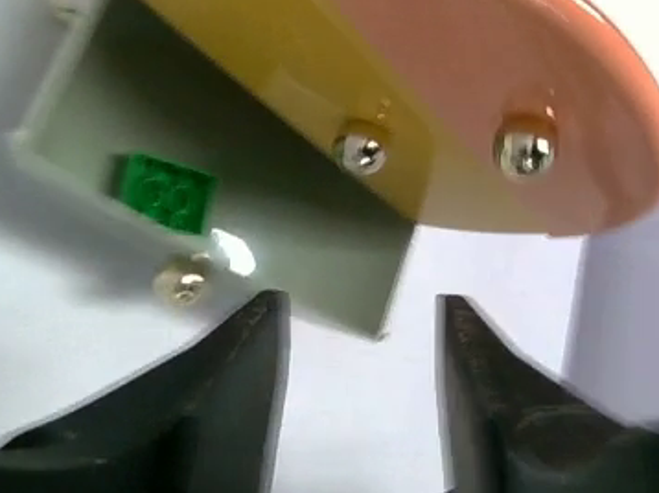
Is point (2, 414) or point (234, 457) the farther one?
point (2, 414)

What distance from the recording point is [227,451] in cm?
9.7

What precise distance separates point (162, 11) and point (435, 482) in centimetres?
46.5

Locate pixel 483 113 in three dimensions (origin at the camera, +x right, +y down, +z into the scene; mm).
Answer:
(55, -47, 252)

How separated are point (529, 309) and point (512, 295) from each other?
3.7cm

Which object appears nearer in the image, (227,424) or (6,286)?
(227,424)

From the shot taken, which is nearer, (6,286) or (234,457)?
(234,457)

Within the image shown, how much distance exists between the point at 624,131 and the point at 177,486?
204mm

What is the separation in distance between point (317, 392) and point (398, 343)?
0.09 meters

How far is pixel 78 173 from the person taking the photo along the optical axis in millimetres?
262

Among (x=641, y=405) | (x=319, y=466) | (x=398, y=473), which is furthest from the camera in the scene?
(x=641, y=405)

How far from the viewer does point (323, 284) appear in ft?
1.22

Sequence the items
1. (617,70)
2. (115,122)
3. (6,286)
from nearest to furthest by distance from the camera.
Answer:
(617,70) → (115,122) → (6,286)

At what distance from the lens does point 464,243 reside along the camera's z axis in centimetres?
60.7

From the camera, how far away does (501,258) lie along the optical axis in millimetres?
655

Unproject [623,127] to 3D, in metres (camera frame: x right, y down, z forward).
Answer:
(0.097, -0.039, 0.231)

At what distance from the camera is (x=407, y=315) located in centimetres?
55.8

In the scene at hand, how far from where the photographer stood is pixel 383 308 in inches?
15.23

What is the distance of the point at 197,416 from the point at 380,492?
0.50 meters

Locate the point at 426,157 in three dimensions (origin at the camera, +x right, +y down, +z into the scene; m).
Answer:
(0.041, -0.037, 0.301)

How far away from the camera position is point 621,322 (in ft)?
2.68

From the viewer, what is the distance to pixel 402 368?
557 millimetres

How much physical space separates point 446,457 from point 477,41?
1.529 ft
